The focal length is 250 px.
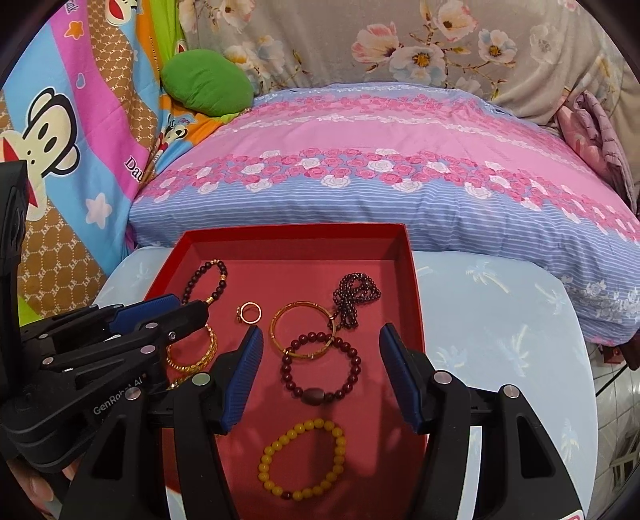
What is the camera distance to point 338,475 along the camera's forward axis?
4.98 inches

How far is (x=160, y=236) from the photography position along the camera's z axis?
37.2 cm

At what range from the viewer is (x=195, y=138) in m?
0.526

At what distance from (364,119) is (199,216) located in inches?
16.43

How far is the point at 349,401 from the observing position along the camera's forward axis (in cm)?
16.5

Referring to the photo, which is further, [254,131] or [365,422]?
[254,131]

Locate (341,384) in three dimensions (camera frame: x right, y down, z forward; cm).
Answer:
(1.5, 8.9, 17.6)

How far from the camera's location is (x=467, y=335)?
0.605ft

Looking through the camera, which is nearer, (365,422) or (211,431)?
(211,431)

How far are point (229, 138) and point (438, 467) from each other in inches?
24.77

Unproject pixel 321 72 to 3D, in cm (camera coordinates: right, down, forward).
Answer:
(0.2, -76.9, 74.4)

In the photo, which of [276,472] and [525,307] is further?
[525,307]

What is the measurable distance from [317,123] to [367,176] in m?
0.283

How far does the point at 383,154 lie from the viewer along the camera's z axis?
35.3cm

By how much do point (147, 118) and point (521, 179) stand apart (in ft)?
2.565

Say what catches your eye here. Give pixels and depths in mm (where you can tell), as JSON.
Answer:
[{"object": "gold chain bracelet", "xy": [194, 352]}, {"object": "red tray", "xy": [410, 280], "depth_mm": 187}, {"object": "purple bead strand", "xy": [354, 296]}, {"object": "red bead bracelet", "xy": [322, 368]}, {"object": "yellow bead bracelet", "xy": [302, 460]}]

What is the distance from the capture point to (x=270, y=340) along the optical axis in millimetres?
209

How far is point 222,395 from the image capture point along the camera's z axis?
7.1cm
